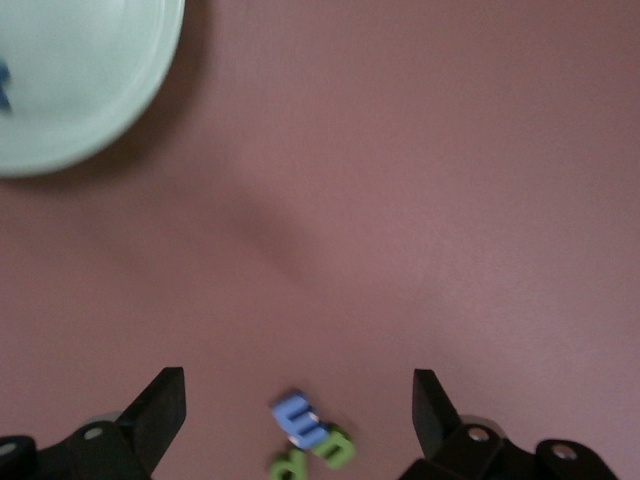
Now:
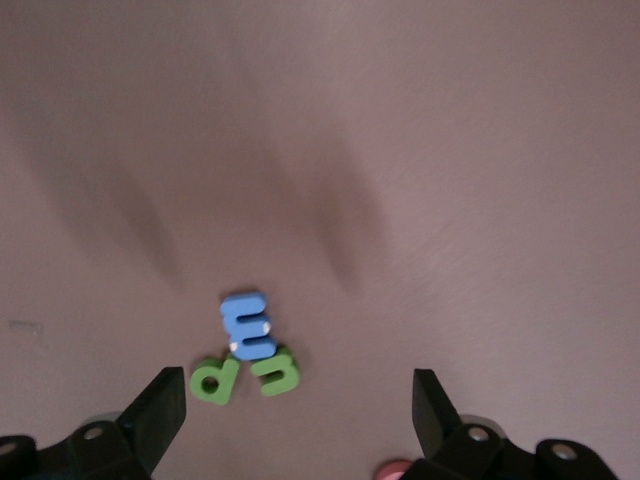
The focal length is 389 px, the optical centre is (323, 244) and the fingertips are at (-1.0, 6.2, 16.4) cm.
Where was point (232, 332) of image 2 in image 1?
[288, 429]
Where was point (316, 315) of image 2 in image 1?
[347, 392]
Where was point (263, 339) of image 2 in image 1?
[316, 428]
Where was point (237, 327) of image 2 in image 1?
[291, 425]
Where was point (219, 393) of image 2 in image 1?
out of view
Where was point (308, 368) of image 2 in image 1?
[358, 436]
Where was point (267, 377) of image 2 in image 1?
[329, 455]
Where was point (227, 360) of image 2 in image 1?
[292, 452]
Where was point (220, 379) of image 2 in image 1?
[292, 469]
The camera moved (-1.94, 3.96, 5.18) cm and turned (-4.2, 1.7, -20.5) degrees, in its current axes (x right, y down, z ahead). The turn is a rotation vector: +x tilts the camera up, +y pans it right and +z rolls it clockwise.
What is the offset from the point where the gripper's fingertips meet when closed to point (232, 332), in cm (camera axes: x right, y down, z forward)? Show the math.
Same point in image 1: (288, 429)
Lens distortion: small
With the camera's turn undone = (288, 429) rotated by (4.2, -1.7, 20.5) degrees = (222, 372)
Disparity in y = 372 - 332 = 40 px
Pixels from centre = 372 - 244 = 128 px
Depth = (focal length * move down - pixels from centre * move ahead) / disparity = (389 * 3.96 - 128 * 5.18) / 40 = (1540.44 - 663.04) / 40 = 877.4 / 40 = 21.9 cm
Right of the camera = (x - centre x) * depth / focal length = (232 - 323) * 21.9 / 389 = -5.1 cm
Down from the camera = (y - centre y) * depth / focal length = (332 - 244) * 21.9 / 389 = 5.0 cm
Offset = (right, down, depth) - fingertips = (-5.1, 5.0, 21.9) - (-1.0, 6.2, 16.4) = (-4.1, -1.2, 5.5) cm
Is that point where the fingertips would close? no
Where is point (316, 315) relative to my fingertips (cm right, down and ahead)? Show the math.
Same point in image 1: (347, 392)
Lens distortion: small
With the camera's turn undone = (347, 392) rotated by (4.2, -1.7, 20.5) degrees = (288, 358)
Disparity in y = 358 - 315 = 43 px
Pixels from centre = 358 - 244 = 114 px
Depth = (focal length * move down - pixels from centre * move ahead) / disparity = (389 * 3.96 - 114 * 5.18) / 43 = (1540.44 - 590.52) / 43 = 949.92 / 43 = 22.1 cm
Right of the camera = (x - centre x) * depth / focal length = (316 - 323) * 22.1 / 389 = -0.4 cm
Down from the camera = (y - centre y) * depth / focal length = (315 - 244) * 22.1 / 389 = 4.0 cm
Offset = (right, down, depth) - fingertips = (-0.4, 4.0, 22.1) - (-1.0, 6.2, 16.4) = (0.6, -2.2, 5.7) cm
Is that point where the fingertips would close? no
